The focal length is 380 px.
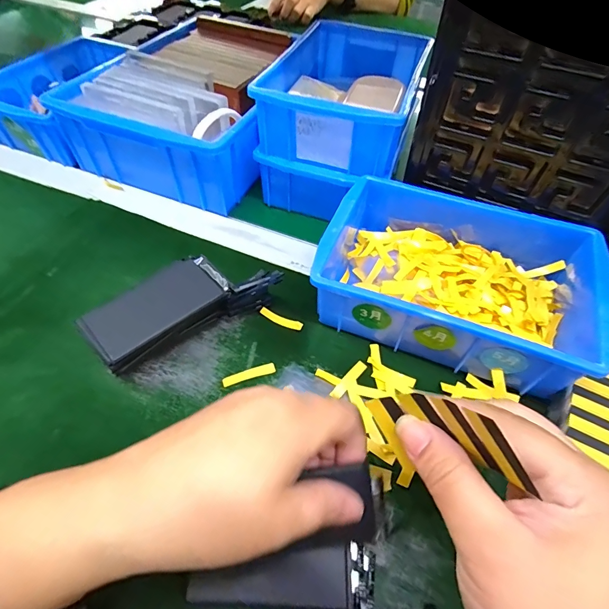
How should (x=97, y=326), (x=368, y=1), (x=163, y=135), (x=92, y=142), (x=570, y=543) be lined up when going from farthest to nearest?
(x=368, y=1)
(x=92, y=142)
(x=163, y=135)
(x=97, y=326)
(x=570, y=543)

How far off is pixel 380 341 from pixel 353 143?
168 mm

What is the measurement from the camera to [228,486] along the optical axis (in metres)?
0.145

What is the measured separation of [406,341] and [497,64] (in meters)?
0.192

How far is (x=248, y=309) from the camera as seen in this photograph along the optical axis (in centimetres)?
31.6

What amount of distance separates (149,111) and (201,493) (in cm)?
36.8

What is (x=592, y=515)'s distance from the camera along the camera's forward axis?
12.1 cm

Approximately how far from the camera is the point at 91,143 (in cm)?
39.2

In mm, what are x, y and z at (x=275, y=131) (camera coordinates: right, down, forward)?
(-26, -154, 336)

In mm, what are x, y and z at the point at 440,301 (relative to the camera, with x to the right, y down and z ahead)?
(106, -3, 293)

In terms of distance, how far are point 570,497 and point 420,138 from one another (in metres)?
0.262

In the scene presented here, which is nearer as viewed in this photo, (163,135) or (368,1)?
(163,135)

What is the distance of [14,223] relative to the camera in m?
0.373

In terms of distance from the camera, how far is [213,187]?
370 mm

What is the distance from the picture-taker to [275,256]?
358mm

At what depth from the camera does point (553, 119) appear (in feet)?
0.822

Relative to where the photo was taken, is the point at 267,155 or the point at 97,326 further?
the point at 267,155

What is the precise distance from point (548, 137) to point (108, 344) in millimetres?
324

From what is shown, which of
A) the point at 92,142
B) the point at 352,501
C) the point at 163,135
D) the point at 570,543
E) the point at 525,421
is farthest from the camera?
the point at 92,142

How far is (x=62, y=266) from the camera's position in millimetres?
334

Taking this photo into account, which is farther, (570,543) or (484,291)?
(484,291)

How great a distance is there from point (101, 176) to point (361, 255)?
12.13 inches

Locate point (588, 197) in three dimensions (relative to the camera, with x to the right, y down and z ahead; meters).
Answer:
(0.210, -0.079, 0.279)
